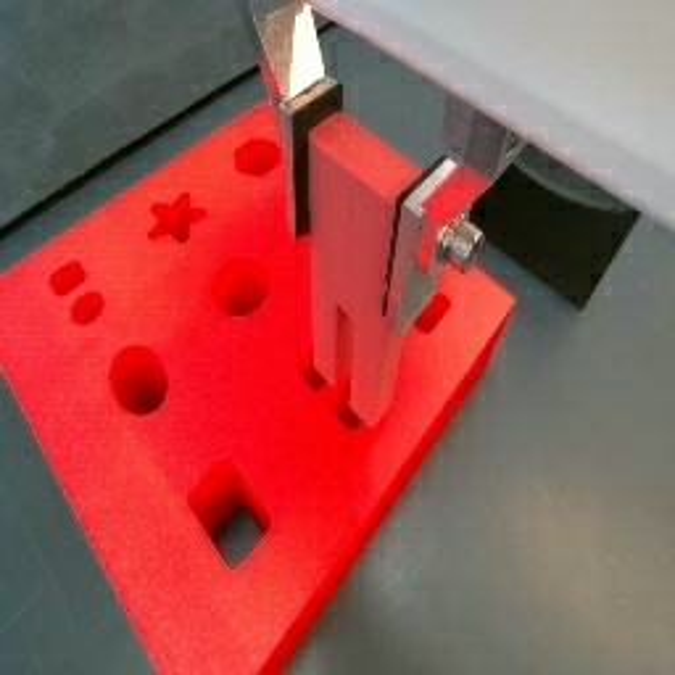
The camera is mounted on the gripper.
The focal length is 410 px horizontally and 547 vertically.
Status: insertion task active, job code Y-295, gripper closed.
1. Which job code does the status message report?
Y-295
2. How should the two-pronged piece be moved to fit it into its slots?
Line up both prongs, then lower gently
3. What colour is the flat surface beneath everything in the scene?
Dark grey
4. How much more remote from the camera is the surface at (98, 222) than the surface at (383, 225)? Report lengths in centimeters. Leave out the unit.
14.5
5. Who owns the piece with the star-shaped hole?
Can't tell from the photo
